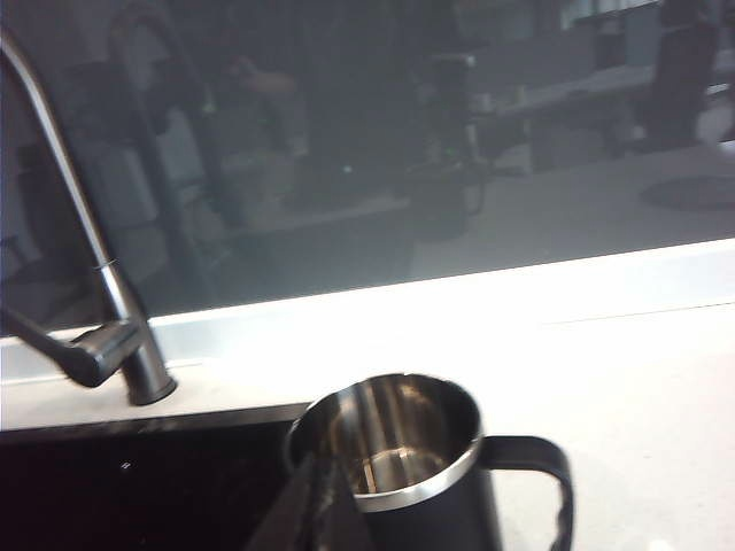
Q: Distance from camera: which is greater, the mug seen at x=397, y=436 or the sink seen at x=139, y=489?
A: sink
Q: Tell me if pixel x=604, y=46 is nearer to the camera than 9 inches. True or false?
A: False
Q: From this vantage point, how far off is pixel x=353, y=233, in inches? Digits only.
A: 20.4
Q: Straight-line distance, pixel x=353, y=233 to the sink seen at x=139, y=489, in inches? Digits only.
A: 11.5
